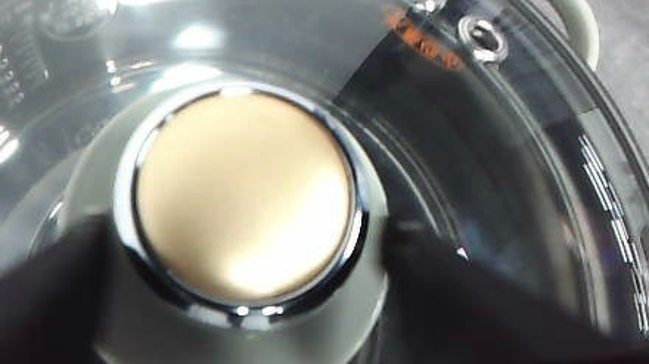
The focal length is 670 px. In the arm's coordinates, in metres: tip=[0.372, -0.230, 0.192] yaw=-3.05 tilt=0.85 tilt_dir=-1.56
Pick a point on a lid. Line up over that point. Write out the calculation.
Lid: at (415, 93)
Going straight down, the gripper lands at: (246, 228)
Offset right in the image: about 0.058 m
Offset up in the image: about 0.063 m
Image right, in the arm's axes = (cos(yaw), sin(yaw)) = (cos(-3.05), sin(-3.05)) = (-0.996, -0.091)
Image up, in the arm's axes = (-sin(yaw), cos(yaw)) = (0.091, -0.996)
Move = offset right * image right + offset up * image up = 0.058 * (-0.996, -0.091) + 0.063 * (0.091, -0.996) = (-0.052, -0.068) m
New position = tip + move = (0.372, -0.230) + (-0.052, -0.068) = (0.320, -0.298) m
Distance to move = sqrt((-0.052)^2 + (-0.068)^2) = 0.086 m
Already lined up (within 0.02 m)? 0.086 >= 0.02, so no
